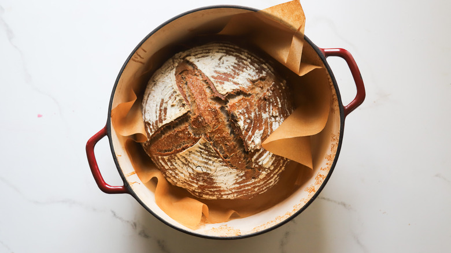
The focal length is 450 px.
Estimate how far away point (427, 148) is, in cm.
64.0
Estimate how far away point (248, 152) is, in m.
0.553
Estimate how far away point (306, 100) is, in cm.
60.3
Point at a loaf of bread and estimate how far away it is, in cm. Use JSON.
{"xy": [216, 121], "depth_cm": 53.8}
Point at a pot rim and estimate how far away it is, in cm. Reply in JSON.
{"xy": [233, 237], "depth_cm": 51.4}
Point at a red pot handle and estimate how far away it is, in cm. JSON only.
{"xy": [96, 167], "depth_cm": 51.9}
